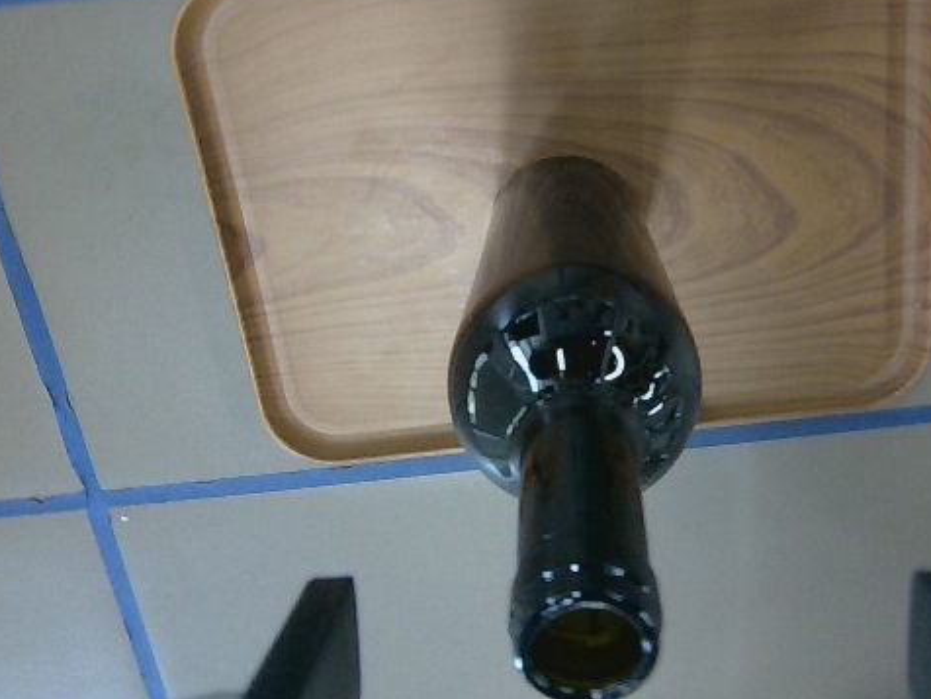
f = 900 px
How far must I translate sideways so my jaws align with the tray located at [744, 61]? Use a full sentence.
Measured left/right from the fingertips, the tray sits 6.5 centimetres right.

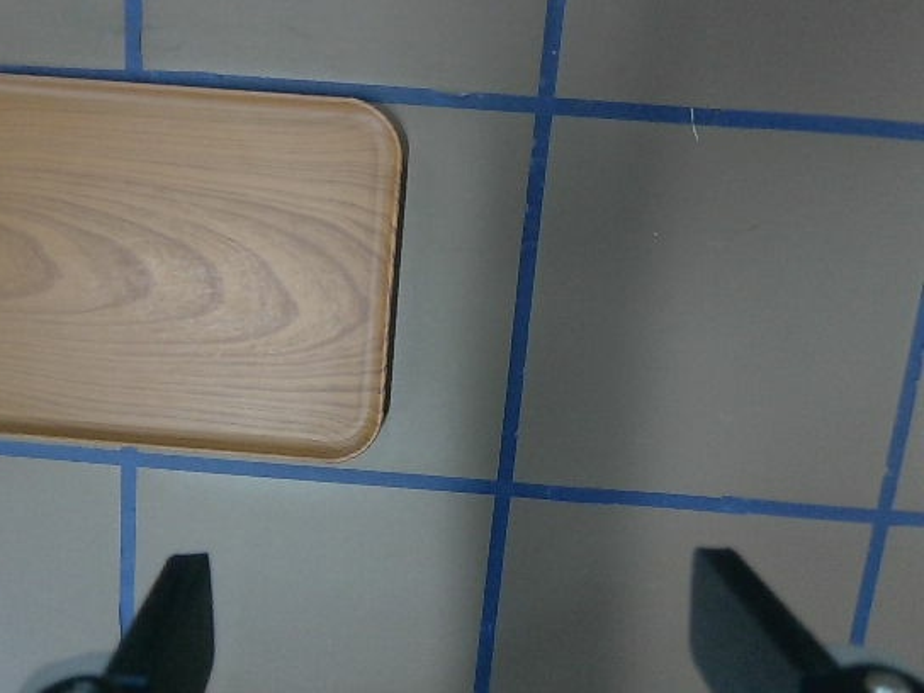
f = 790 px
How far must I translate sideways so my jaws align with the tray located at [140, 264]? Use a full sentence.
Measured left/right from the fingertips, the tray sits 16.4 centimetres left.

